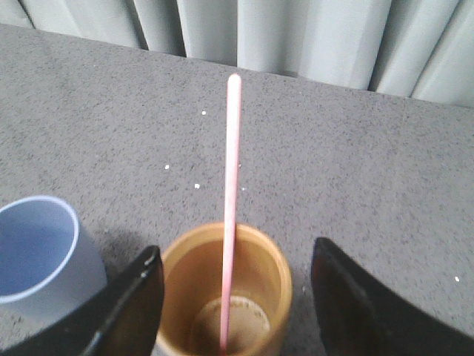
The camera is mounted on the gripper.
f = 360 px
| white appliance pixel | can't see any white appliance |
| fingertip distance (the chopstick @ <230, 200>) | 0.10 m |
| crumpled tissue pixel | not found |
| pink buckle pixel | not in this picture |
